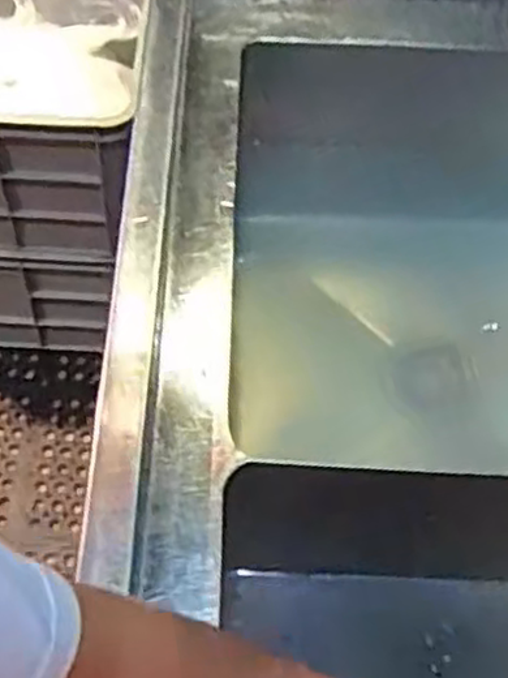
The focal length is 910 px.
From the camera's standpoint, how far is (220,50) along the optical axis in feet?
3.503

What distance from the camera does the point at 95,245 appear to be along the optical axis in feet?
4.938

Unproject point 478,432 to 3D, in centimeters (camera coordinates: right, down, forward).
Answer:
(28.3, 11.8, 118.0)

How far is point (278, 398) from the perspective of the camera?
1.207 metres

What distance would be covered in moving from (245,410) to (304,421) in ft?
0.258

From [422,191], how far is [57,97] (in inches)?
31.20

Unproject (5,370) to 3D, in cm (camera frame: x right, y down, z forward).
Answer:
(-49.9, 6.4, 180.1)

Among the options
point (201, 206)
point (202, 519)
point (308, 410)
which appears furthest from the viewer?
point (308, 410)

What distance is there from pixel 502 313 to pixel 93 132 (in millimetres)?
616

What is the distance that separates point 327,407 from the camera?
1206 mm

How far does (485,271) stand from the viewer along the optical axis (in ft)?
4.018

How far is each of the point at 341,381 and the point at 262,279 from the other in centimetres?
16.9

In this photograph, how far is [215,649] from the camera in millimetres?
506

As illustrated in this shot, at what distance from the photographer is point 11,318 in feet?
5.555

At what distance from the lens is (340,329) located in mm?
1177

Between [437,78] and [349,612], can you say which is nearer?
[349,612]

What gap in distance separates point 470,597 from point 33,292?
972 mm

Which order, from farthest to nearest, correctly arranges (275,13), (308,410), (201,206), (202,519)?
(308,410) → (275,13) → (201,206) → (202,519)

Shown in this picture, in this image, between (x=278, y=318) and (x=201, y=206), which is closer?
(x=201, y=206)

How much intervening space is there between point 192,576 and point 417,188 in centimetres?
68.2

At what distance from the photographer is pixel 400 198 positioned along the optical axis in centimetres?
121.0

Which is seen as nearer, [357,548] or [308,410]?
[357,548]

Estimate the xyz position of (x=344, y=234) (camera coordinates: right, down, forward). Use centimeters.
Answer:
(12.1, -14.1, 123.7)
